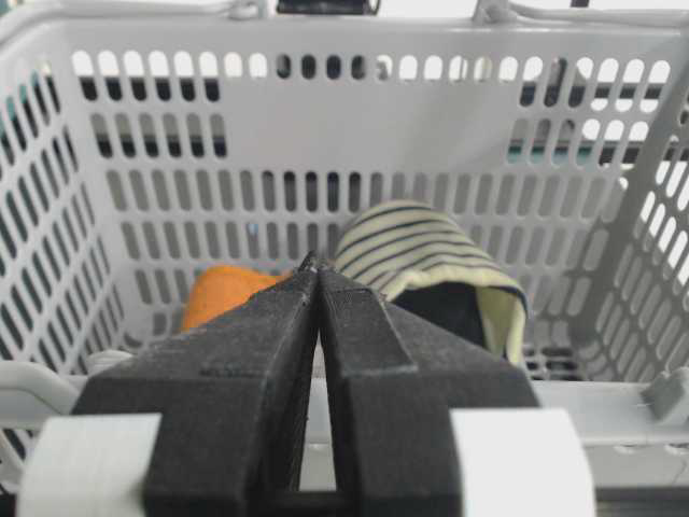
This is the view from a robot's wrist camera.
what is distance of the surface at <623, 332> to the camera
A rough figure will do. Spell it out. Fifty-two centimetres.
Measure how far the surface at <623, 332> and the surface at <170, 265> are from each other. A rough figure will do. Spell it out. Thirty-six centimetres.
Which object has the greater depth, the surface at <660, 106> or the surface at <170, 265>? The surface at <170, 265>.
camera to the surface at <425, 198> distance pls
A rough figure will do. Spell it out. Fifty-two centimetres.
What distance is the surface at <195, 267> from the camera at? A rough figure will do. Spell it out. Fifty-five centimetres.
